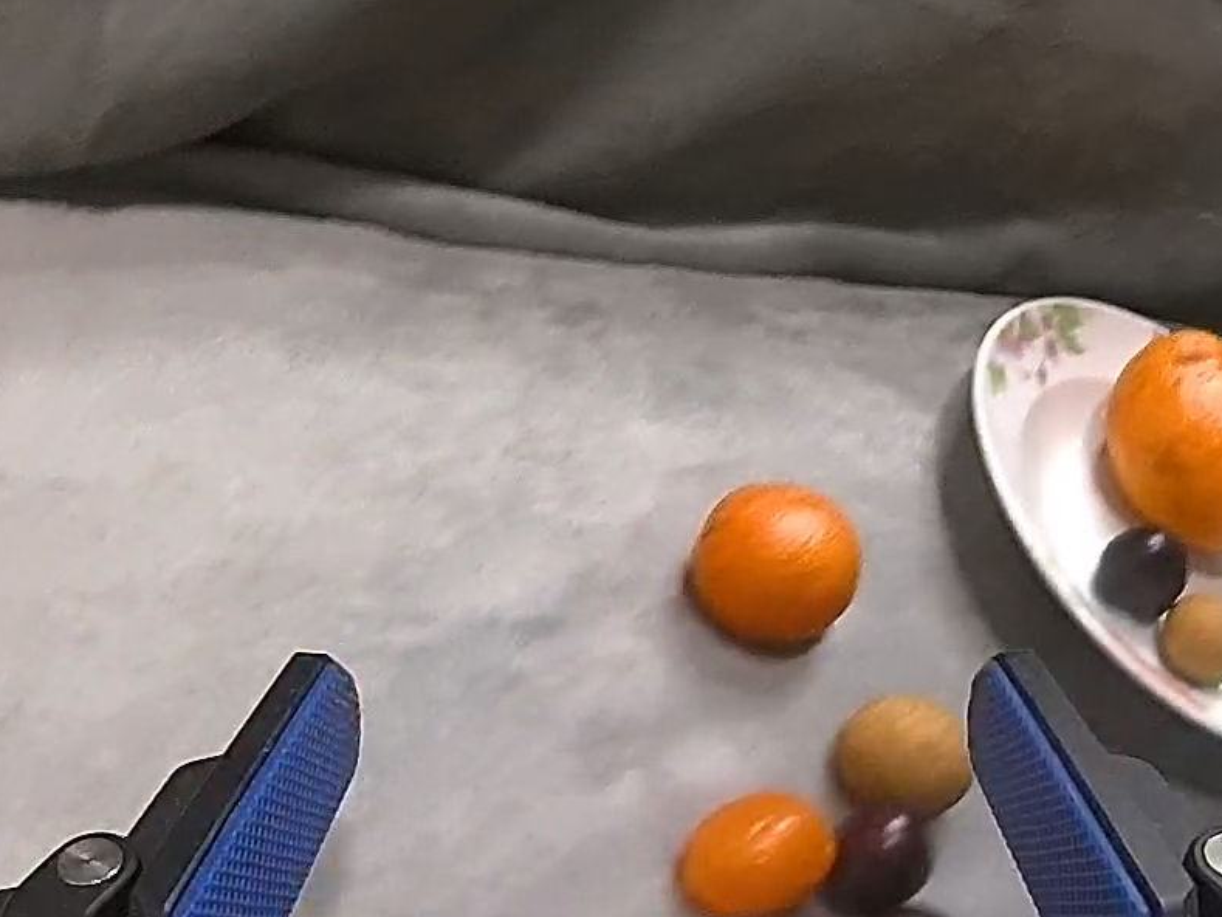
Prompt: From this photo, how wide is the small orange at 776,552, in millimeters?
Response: Roughly 37 mm

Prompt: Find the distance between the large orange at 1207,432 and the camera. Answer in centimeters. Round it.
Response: Roughly 25 cm

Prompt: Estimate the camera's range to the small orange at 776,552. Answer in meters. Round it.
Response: Roughly 0.20 m

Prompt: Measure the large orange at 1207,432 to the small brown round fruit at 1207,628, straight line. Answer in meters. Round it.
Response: Roughly 0.06 m

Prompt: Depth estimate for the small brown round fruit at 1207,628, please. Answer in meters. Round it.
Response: Roughly 0.23 m

